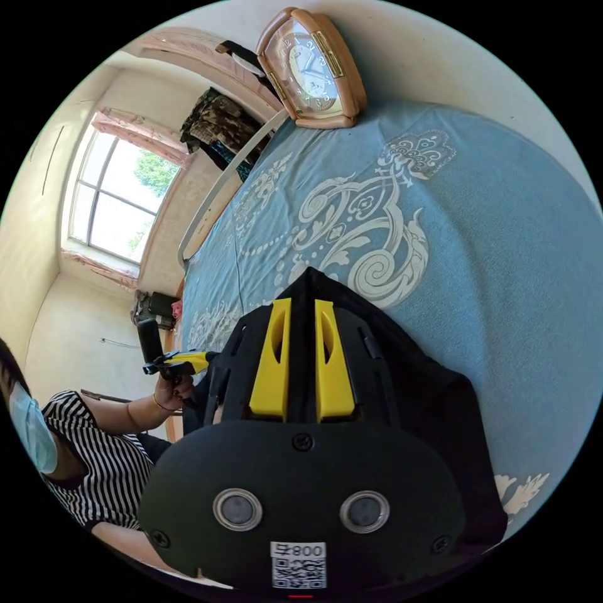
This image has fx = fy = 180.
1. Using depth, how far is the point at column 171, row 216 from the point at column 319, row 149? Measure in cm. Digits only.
321.8
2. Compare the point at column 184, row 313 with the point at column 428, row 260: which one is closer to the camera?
point at column 428, row 260
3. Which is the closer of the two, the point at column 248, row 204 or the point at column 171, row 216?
point at column 248, row 204
